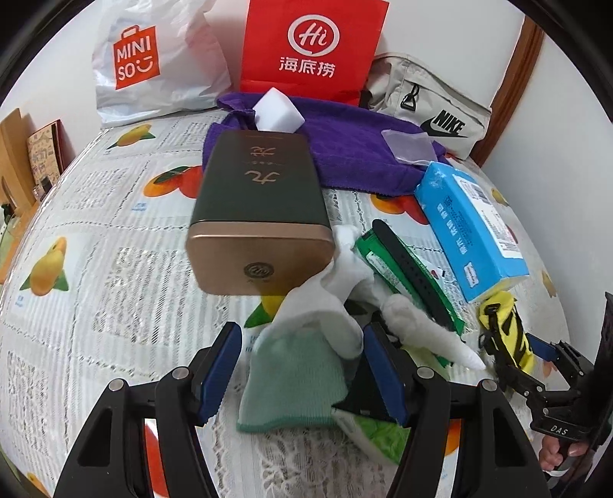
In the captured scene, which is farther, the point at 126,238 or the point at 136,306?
the point at 126,238

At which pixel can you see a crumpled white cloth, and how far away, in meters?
(337, 283), 0.131 meters

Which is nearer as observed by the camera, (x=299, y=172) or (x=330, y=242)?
(x=330, y=242)

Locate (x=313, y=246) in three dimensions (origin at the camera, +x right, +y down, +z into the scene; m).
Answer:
(0.005, -0.010, 0.123)

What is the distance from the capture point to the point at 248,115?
24.0cm

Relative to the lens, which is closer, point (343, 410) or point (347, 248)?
point (343, 410)

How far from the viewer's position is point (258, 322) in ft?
0.492

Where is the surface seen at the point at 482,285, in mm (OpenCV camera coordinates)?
(169, 18, 174)

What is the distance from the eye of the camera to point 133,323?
126mm

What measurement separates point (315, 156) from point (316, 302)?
6.08 inches

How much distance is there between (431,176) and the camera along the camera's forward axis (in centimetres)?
22.9

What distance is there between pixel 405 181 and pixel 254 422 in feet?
0.896

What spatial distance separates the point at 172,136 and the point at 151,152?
43mm

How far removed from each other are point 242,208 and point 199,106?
12.89 inches

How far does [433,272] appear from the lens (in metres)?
0.205

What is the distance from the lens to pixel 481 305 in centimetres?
19.2

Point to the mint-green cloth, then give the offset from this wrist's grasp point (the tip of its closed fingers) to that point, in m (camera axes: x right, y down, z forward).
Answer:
(294, 382), offset (-0.004, 0.024, -0.021)

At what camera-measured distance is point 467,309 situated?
0.625 feet

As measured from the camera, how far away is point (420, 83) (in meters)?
0.316
